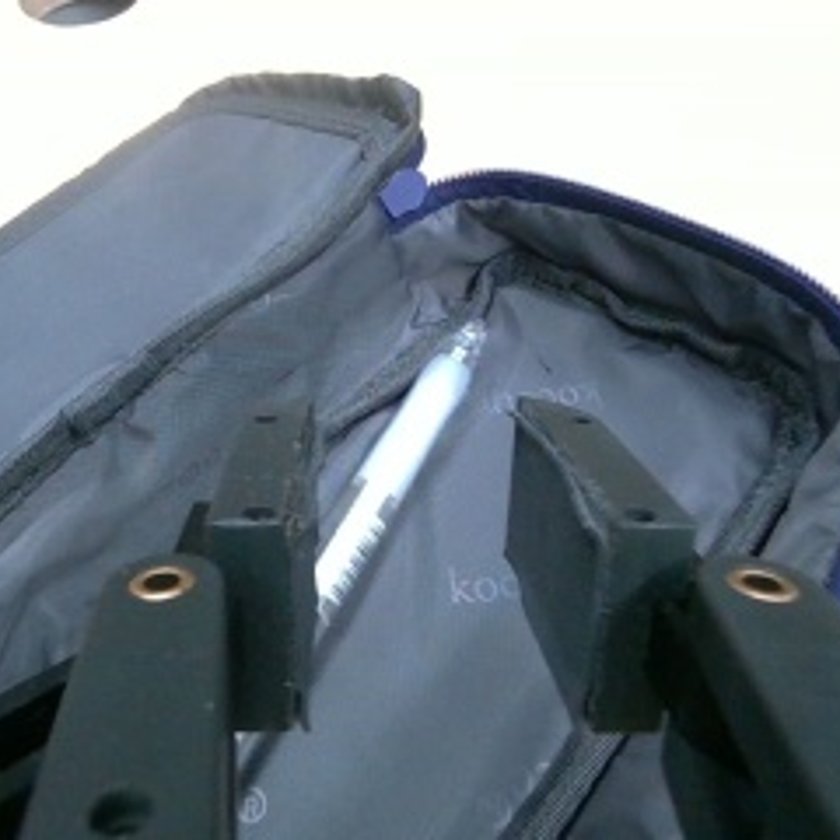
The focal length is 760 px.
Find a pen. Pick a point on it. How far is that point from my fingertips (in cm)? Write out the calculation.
Where the fingertips would meet: at (404, 471), depth ~ 11.4 cm
Pen: at (404, 463), depth ~ 18.0 cm
Forward = object depth - fingertip depth = 18.0 - 11.4 = 6.6 cm
Right of the fingertips ~ 0.6 cm
Down from the fingertips ~ 0.3 cm
Total distance = sqrt(forward**2 + right**2 + down**2) = sqrt(6.6**2 + 0.6**2 + 0.3**2) = 6.6 cm
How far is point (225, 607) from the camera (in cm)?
7.0
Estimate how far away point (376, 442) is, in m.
0.19
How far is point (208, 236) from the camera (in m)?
0.18
